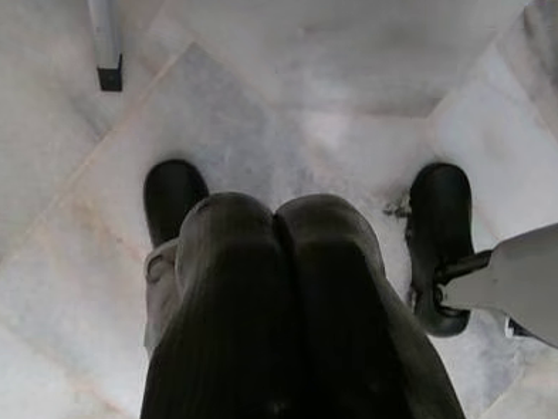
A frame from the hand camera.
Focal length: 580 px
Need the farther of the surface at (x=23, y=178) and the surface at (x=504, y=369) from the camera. surface at (x=504, y=369)
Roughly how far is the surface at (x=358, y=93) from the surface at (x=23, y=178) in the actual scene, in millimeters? 362
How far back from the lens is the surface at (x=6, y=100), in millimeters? 561
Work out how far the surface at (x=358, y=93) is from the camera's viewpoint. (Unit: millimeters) 621
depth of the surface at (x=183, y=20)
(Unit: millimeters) 577
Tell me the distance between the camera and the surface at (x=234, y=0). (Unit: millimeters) 583
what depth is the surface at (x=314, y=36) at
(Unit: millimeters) 603
